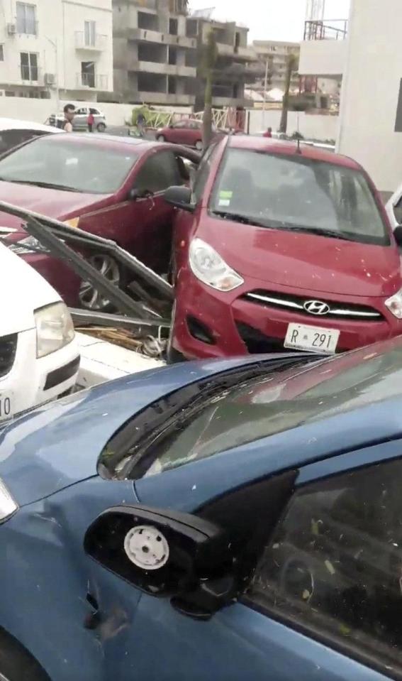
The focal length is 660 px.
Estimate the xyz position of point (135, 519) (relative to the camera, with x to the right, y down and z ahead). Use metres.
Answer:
(-0.14, 0.38, 1.40)

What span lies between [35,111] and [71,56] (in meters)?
8.96

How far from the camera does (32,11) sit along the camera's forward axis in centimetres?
4575

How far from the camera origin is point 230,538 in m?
1.36

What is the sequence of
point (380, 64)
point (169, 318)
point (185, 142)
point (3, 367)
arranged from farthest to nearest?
point (185, 142) → point (380, 64) → point (169, 318) → point (3, 367)

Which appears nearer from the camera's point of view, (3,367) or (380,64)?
(3,367)

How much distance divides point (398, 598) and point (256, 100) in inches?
2837

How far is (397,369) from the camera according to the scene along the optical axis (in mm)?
1727

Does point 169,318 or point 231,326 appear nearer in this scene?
point 231,326

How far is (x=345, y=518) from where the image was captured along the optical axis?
1.36 m

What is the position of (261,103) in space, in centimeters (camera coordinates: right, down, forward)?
(551, -2164, 6012)

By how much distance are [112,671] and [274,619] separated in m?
0.40

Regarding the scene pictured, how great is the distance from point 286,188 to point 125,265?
4.64ft

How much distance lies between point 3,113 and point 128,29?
20.6 m

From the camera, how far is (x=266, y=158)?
5480 mm

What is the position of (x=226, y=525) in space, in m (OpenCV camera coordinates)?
(0.05, 0.38, 1.37)

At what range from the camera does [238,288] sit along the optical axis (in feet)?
13.3

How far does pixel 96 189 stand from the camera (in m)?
5.89

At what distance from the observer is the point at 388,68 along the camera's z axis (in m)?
12.9

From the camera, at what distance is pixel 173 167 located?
7164 millimetres

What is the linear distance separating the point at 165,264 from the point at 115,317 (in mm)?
2167

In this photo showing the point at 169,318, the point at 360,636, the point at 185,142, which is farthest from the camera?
the point at 185,142

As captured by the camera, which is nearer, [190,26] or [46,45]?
[46,45]
